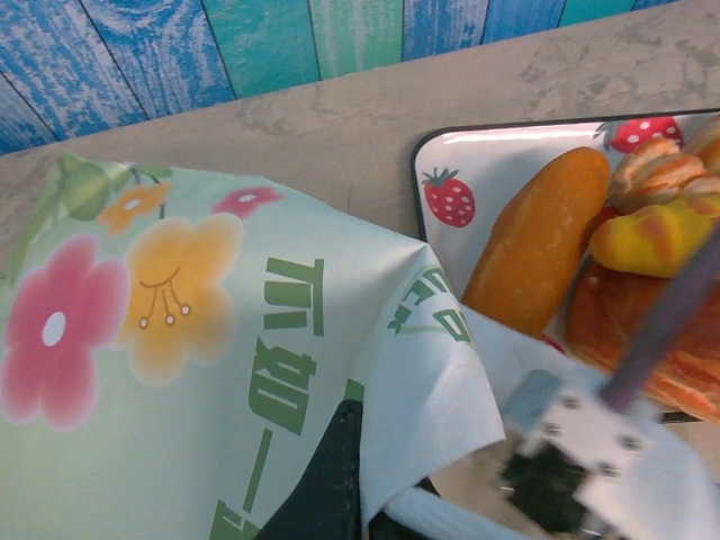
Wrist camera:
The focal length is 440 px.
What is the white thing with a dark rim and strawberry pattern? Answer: It is a tray holding bread.
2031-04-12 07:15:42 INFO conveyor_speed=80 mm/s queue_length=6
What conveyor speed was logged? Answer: The logged conveyor speed was 80 mm/s.
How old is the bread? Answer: Can't tell from the photo.
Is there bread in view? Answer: Yes, there is.
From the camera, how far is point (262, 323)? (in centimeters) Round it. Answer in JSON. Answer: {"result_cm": 15}
